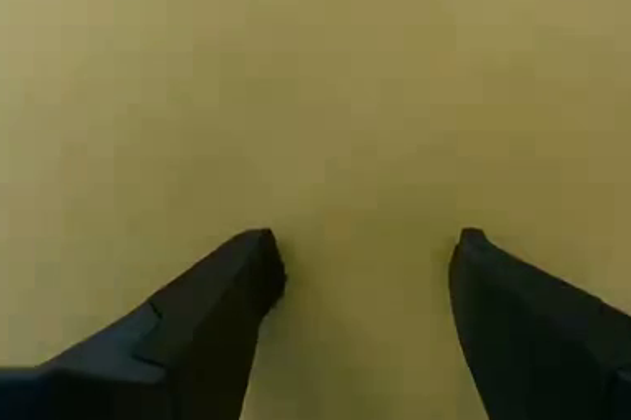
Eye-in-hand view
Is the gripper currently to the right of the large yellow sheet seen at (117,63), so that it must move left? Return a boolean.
True
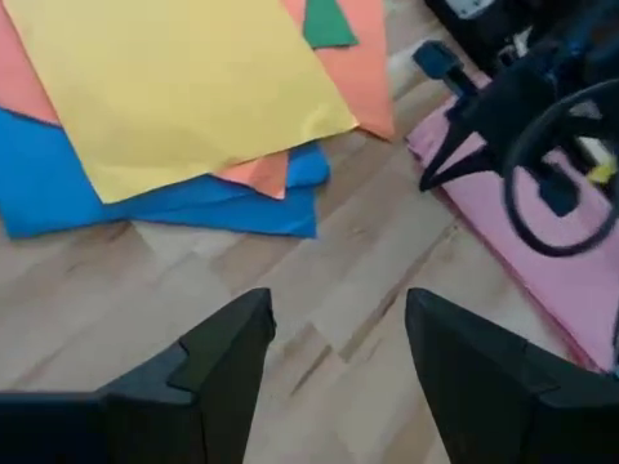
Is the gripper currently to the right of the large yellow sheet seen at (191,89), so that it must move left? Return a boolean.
True
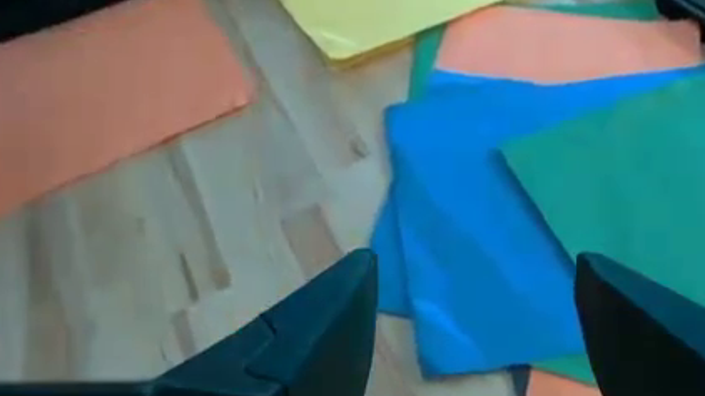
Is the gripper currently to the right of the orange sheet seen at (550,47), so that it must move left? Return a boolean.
False
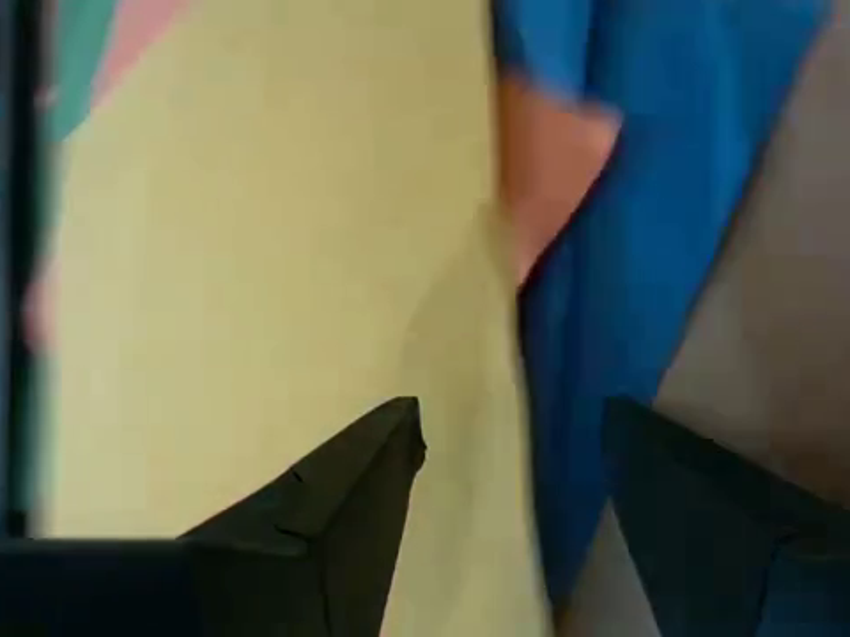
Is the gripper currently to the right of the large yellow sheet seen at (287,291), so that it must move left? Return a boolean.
True
